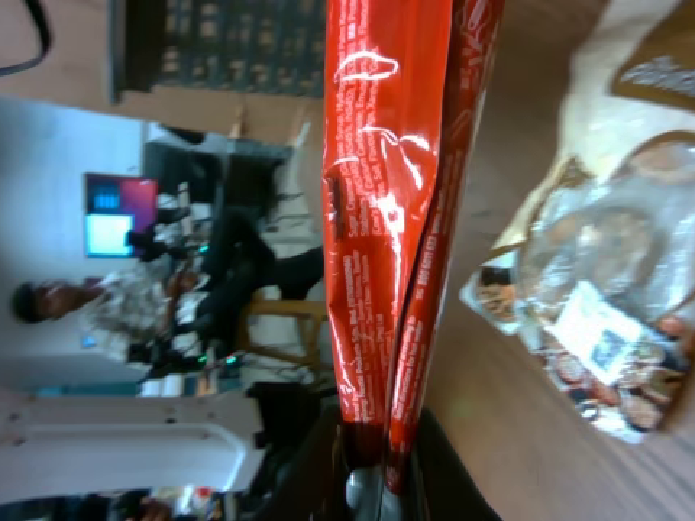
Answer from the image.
the white barcode label @ (597, 332) est. width = 4 cm
depth to the white barcode label @ (597, 332) = 26 cm
